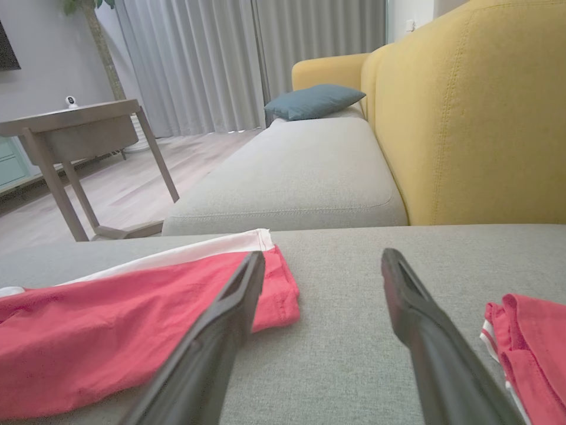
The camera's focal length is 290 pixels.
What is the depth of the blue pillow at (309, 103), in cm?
167.7
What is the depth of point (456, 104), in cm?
44.2
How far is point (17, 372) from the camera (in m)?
0.195
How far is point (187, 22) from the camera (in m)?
3.170
